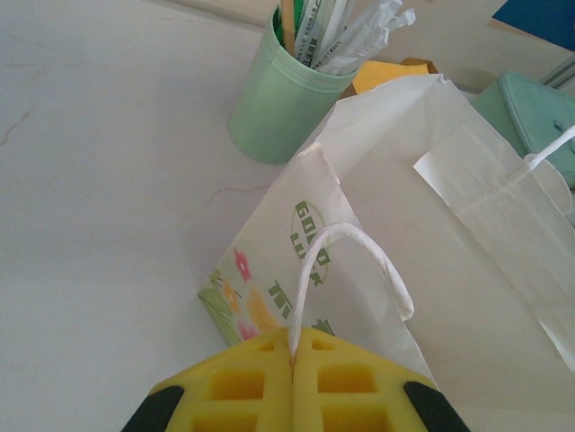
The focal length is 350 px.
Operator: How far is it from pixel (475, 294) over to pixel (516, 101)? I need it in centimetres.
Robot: 54.7 cm
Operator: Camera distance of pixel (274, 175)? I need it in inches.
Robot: 17.8 in
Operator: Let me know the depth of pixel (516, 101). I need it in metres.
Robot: 0.619 m
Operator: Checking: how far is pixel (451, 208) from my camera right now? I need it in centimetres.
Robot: 21.9 cm
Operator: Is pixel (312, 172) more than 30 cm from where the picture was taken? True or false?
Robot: False
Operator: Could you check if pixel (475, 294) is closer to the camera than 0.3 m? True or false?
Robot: True
